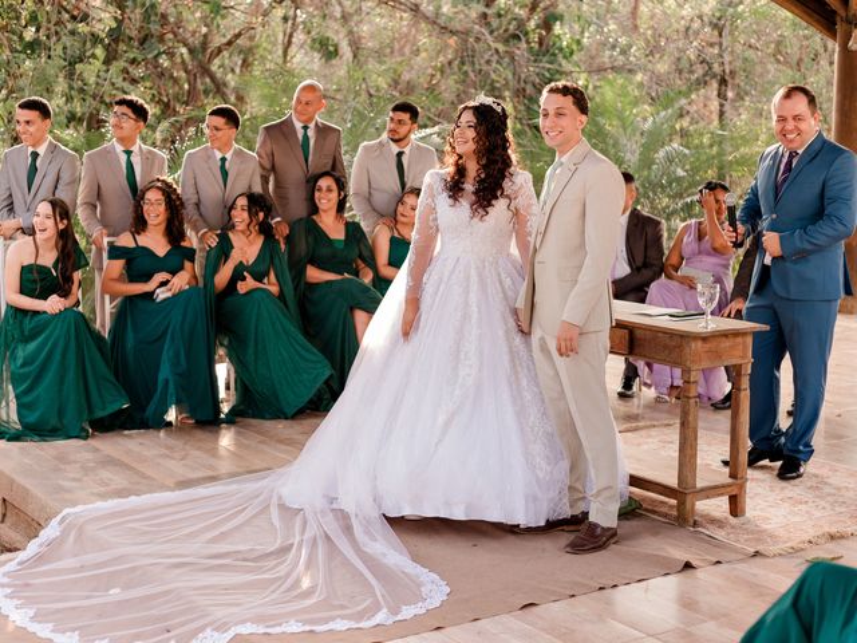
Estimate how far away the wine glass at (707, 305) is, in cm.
472.3
